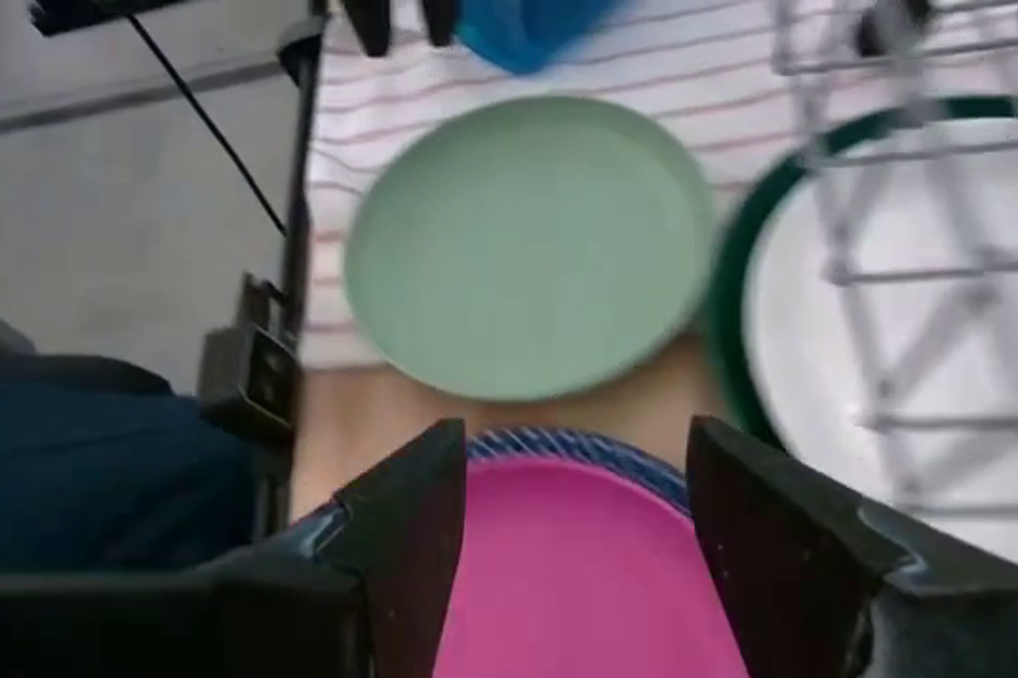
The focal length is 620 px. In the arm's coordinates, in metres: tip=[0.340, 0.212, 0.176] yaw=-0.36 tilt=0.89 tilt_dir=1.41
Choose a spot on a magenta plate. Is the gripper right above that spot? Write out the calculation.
Magenta plate: at (575, 581)
Going straight down, the gripper lands at: (647, 579)
Gap right in the image: about -0.029 m
Gap up in the image: about 0.001 m
Image right, in the arm's axes = (cos(yaw), sin(yaw)) = (cos(-0.36), sin(-0.36)) = (0.936, -0.352)
Image up, in the arm's axes = (-sin(yaw), cos(yaw)) = (0.352, 0.936)
Move = gap right * image right + gap up * image up = -0.029 * (0.936, -0.352) + 0.001 * (0.352, 0.936) = (-0.027, 0.011) m
Target = tip + move = (0.340, 0.212) + (-0.027, 0.011) = (0.313, 0.223) m
Length of the move = sqrt((-0.027)^2 + 0.011^2) = 0.029 m
Lined up (within 0.02 m)? 0.029 >= 0.02, so no
